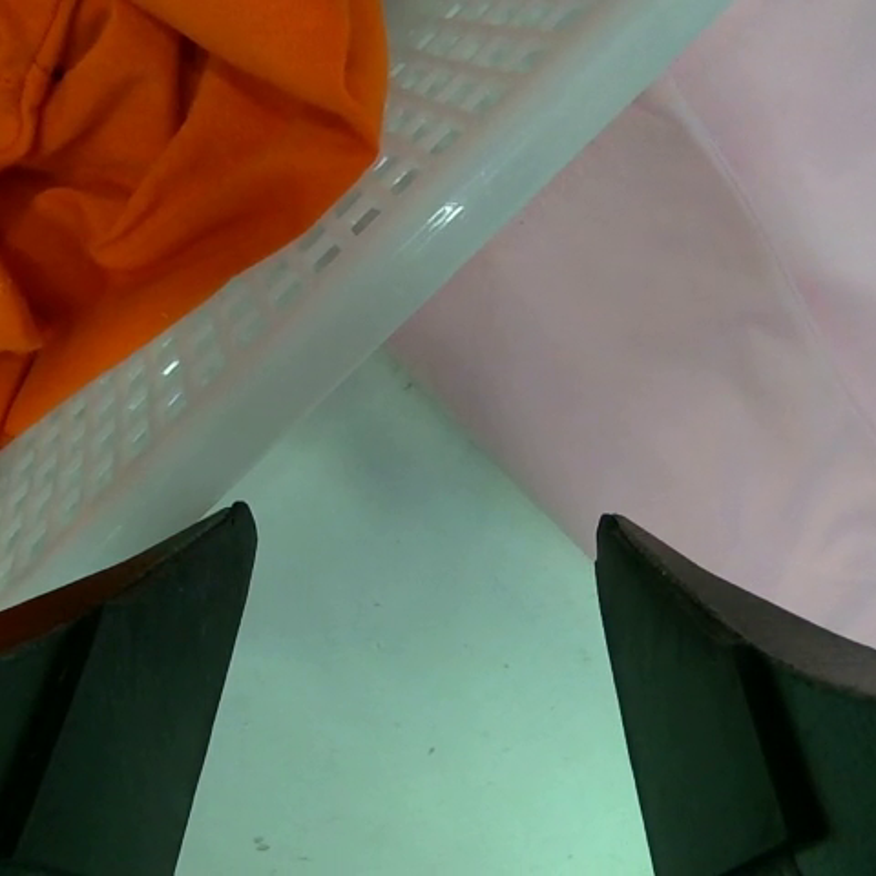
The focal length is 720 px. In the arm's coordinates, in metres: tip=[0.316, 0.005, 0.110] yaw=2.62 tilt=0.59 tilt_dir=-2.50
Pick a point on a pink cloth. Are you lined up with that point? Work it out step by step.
Pink cloth: pixel (750, 336)
Going straight down, the gripper lands at: (359, 397)
Offset right in the picture ≈ 0.145 m
Offset up in the picture ≈ 0.016 m
Picture right, in the arm's axes = (cos(yaw), sin(yaw)) = (cos(2.62), sin(2.62)) = (-0.867, 0.498)
Picture up, in the arm's axes = (-sin(yaw), cos(yaw)) = (-0.498, -0.867)
Move = offset right × picture right + offset up × picture up = 0.145 × (-0.867, 0.498) + 0.016 × (-0.498, -0.867) = (-0.134, 0.058) m
Goal = tip + move = (0.316, 0.005) + (-0.134, 0.058) = (0.182, 0.063) m
Length of the move = √((-0.134)² + 0.058²) = 0.146 m
Lined up (within 0.02 m)? 0.146 ≥ 0.02, so no
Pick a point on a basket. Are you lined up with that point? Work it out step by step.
Basket: pixel (502, 83)
Going straight down, the gripper lands at: (359, 397)
Offset right in the picture ≈ 0.018 m
Offset up in the picture ≈ 0.085 m
Picture right, in the arm's axes = (cos(yaw), sin(yaw)) = (cos(2.62), sin(2.62)) = (-0.867, 0.498)
Picture up, in the arm's axes = (-sin(yaw), cos(yaw)) = (-0.498, -0.867)
Move = offset right × picture right + offset up × picture up = 0.018 × (-0.867, 0.498) + 0.085 × (-0.498, -0.867) = (-0.058, -0.065) m
Goal = tip + move = (0.316, 0.005) + (-0.058, -0.065) = (0.258, -0.060) m
Length of the move = √((-0.058)² + (-0.065)²) = 0.087 m
Lined up (within 0.02 m)? 0.087 ≥ 0.02, so no
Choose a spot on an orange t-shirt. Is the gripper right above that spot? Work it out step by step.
Orange t-shirt: pixel (84, 163)
Going straight down, the gripper lands at: (359, 397)
Offset right in the picture ≈ -0.066 m
Offset up in the picture ≈ 0.073 m
Picture right, in the arm's axes = (cos(yaw), sin(yaw)) = (cos(2.62), sin(2.62)) = (-0.867, 0.498)
Picture up, in the arm's axes = (-sin(yaw), cos(yaw)) = (-0.498, -0.867)
Move = offset right × picture right + offset up × picture up = -0.066 × (-0.867, 0.498) + 0.073 × (-0.498, -0.867) = (0.021, -0.096) m
Goal = tip + move = (0.316, 0.005) + (0.021, -0.096) = (0.337, -0.091) m
Length of the move = √(0.021² + (-0.096)²) = 0.098 m
Lined up (within 0.02 m)? 0.098 ≥ 0.02, so no
